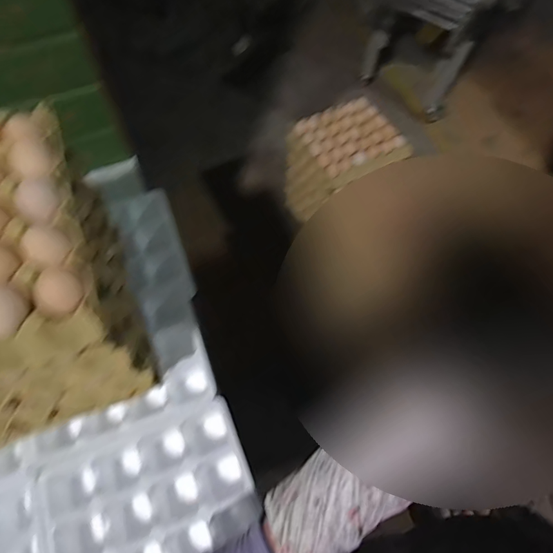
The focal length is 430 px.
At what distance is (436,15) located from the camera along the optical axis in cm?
140.9

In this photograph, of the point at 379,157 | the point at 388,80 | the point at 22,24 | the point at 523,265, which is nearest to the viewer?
the point at 22,24

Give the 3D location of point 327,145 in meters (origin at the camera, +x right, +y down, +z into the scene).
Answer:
(0.156, -0.405, 1.320)

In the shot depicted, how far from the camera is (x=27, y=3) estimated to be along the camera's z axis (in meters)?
0.56

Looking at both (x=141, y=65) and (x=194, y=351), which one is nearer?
(x=194, y=351)

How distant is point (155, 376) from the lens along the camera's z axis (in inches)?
21.46

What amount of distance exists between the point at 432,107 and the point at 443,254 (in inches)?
45.79

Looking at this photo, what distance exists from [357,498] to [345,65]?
2592mm

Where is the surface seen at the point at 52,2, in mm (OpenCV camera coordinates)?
(-304, -372, 580)

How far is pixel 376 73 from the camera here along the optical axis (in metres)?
2.10

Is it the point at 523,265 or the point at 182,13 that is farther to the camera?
the point at 182,13

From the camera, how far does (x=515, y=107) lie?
6.793ft

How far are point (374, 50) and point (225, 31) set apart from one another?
0.88 meters

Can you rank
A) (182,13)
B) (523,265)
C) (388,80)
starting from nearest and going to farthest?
1. (523,265)
2. (388,80)
3. (182,13)

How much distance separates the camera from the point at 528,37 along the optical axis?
2.02 metres

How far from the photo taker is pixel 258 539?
0.36m

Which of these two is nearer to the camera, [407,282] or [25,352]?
[25,352]

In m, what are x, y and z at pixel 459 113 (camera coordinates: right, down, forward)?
(0.884, -0.785, 2.060)

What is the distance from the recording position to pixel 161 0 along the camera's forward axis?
225.6 cm

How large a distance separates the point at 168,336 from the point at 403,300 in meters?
0.73

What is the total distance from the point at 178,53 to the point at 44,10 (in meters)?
2.08

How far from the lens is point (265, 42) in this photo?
244.6cm

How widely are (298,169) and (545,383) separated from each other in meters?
0.97
